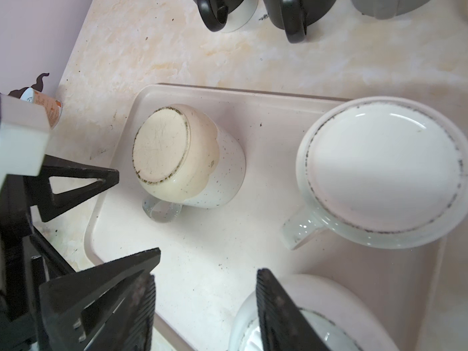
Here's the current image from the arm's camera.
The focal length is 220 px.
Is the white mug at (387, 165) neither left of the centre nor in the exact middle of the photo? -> yes
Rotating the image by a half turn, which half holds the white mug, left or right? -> left
